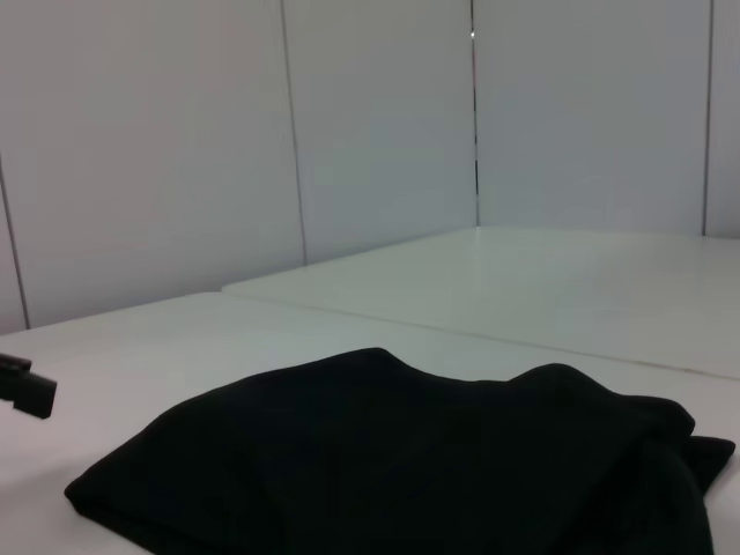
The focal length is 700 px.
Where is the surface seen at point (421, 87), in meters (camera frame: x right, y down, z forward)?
(0.074, -0.320, 1.171)

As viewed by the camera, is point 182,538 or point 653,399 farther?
point 653,399

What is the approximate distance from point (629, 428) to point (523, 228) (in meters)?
0.892

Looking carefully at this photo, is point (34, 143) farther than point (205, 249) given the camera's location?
No

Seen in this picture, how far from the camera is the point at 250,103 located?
3.154 feet

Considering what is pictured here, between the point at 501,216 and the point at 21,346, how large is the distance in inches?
32.84

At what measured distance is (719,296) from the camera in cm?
71.0

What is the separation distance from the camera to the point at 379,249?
114.9 centimetres

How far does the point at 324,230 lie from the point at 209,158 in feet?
0.718

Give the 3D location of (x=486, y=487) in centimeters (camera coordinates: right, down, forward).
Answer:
(5.4, 10.3, 34.8)

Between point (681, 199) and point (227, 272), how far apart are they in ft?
2.195

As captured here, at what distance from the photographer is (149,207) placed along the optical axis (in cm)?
88.8

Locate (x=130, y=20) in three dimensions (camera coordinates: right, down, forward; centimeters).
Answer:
(-29.2, -30.7, 83.9)

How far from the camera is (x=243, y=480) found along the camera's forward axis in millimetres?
379

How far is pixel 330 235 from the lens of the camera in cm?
108.6

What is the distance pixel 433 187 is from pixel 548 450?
0.884m

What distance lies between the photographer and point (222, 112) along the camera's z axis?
93.5 centimetres

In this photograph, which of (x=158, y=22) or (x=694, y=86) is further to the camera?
(x=694, y=86)

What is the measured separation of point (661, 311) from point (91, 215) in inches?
25.32

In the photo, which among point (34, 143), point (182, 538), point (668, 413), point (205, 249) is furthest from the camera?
point (205, 249)

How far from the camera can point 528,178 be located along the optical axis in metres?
1.216

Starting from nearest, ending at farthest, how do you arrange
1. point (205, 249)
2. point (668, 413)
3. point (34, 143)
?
point (668, 413) → point (34, 143) → point (205, 249)

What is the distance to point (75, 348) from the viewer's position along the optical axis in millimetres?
674
